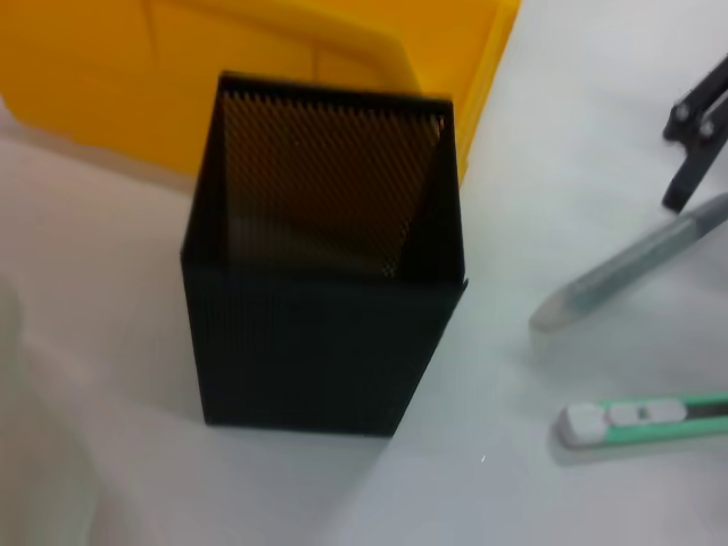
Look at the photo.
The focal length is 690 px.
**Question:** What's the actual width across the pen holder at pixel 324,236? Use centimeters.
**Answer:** 7.0 centimeters

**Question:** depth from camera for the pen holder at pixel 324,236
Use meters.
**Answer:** 0.266 meters

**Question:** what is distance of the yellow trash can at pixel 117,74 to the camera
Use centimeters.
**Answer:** 27.6 centimeters

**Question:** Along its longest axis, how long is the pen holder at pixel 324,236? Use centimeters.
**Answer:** 12.2 centimeters

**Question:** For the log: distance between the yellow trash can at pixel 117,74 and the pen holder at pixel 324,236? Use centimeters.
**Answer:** 10.4 centimeters

